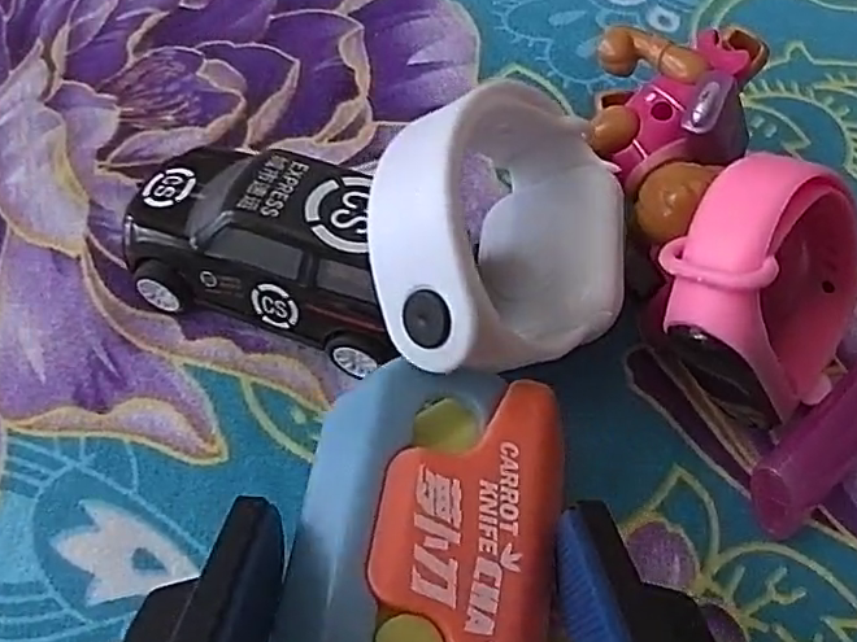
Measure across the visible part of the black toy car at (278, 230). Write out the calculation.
Real size ≈ 3.4 cm
Edges: (248, 320), (304, 154)
Size in the image = √((304 - 248)² + (320 - 154)²) = 175 px
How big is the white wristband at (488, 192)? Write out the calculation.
Real size ≈ 4.8 cm
Edges: (468, 92), (523, 367)
Size in the image = √((523 - 468)² + (367 - 92)²) = 280 px
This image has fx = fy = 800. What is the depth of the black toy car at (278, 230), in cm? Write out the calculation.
Depth = focal length · real size / size in the image = 800 · 3.4 / 175 = 15.5 cm
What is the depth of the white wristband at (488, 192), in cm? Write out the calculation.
Depth = focal length · real size / size in the image = 800 · 4.8 / 280 = 13.7 cm
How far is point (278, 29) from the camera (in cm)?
20.7
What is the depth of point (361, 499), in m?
0.116
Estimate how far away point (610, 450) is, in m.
0.152
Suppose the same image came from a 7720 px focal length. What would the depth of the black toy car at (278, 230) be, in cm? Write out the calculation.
Depth = focal length · real size / size in the image = 7720 · 3.4 / 175 = 150.0 cm
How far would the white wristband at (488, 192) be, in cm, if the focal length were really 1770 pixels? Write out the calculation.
Depth = focal length · real size / size in the image = 1770 · 4.8 / 280 = 30.3 cm
